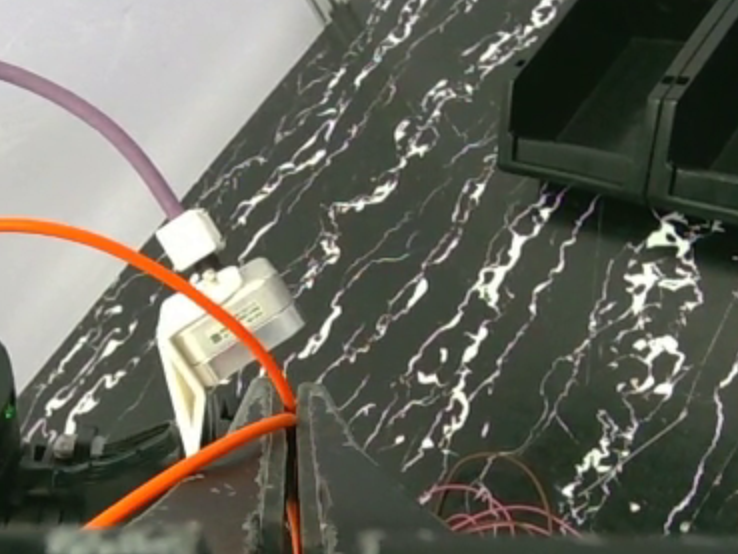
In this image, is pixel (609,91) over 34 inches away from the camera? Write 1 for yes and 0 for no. 0
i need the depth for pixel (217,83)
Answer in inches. 35.4 inches
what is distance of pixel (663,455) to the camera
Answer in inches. 17.5 inches
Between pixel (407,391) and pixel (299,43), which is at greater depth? Pixel (299,43)
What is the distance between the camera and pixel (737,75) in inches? 20.9 inches
